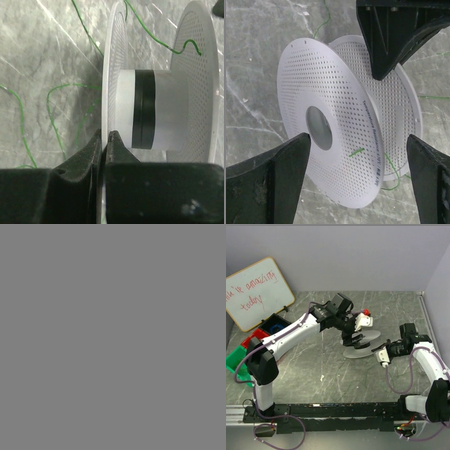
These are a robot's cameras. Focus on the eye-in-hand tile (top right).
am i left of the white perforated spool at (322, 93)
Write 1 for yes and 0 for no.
0
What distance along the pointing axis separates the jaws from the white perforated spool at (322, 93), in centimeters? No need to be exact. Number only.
6
